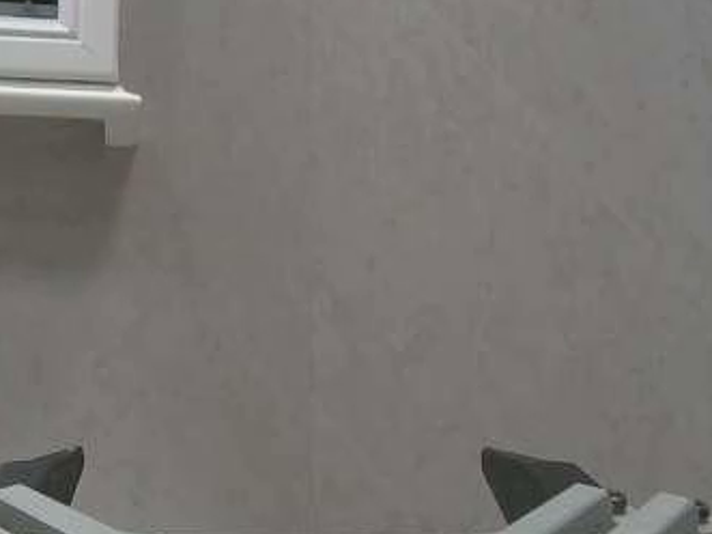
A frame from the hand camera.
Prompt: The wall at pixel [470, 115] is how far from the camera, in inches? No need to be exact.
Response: 32

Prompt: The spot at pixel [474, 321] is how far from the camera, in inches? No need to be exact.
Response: 32

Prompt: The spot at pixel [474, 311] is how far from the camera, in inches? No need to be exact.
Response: 32

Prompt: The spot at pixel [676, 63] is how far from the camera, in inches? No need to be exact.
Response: 34

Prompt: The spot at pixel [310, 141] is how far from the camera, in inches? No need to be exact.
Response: 31

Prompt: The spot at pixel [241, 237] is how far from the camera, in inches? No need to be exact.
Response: 30

